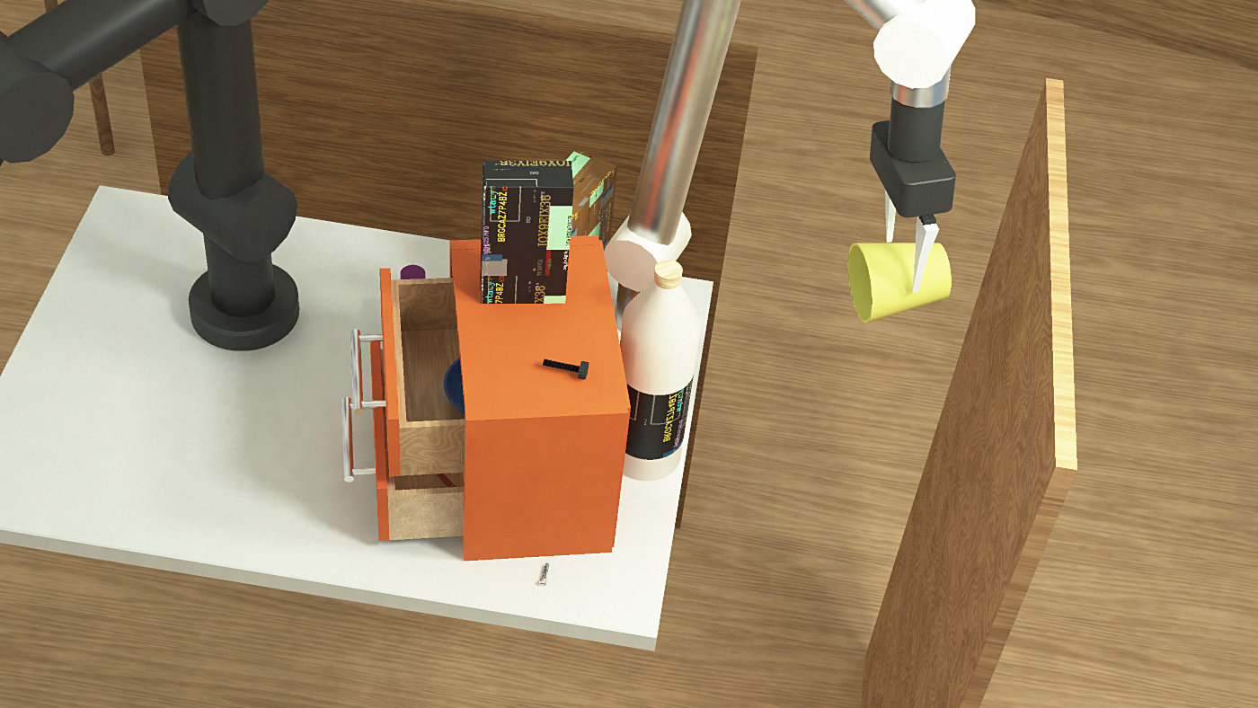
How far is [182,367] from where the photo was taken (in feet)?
7.260

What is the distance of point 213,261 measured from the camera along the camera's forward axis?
2.171 metres

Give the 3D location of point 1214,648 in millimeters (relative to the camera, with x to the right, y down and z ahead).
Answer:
(990, 498, 3051)

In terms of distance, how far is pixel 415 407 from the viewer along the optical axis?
2.024m

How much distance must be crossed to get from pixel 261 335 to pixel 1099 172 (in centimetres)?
223.8

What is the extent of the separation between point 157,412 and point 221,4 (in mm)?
543

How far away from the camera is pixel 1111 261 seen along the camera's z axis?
3687 millimetres

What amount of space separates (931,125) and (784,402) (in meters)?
1.526

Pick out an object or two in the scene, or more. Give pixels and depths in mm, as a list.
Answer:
- cup [893,278]: 1985 mm
- box [526,231]: 1910 mm

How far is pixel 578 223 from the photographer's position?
7.050 ft

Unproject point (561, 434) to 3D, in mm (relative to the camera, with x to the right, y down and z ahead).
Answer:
(-72, 85, 1906)

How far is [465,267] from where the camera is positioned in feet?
6.636

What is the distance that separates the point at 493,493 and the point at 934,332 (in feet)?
5.651

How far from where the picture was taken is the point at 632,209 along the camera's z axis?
2128 mm

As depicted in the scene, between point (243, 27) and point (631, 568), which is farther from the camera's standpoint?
point (631, 568)

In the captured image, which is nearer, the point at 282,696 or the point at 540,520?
the point at 540,520

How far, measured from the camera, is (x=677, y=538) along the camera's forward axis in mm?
3120

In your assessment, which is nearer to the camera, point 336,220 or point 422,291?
point 422,291
